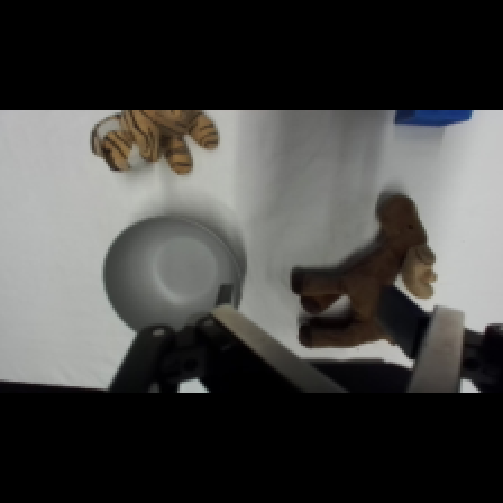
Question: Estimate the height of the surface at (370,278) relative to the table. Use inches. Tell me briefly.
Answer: Its height is 1.4 in.

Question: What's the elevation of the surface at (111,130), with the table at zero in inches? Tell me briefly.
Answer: It's 2.0 in up.

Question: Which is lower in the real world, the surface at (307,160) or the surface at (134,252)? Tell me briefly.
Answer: The surface at (307,160) is lower.

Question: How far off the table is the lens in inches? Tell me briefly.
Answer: It's 14.3 in up.

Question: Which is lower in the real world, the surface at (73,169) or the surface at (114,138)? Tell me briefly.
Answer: The surface at (73,169) is lower.

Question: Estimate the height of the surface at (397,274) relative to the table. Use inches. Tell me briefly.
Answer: Its height is 1.4 in.

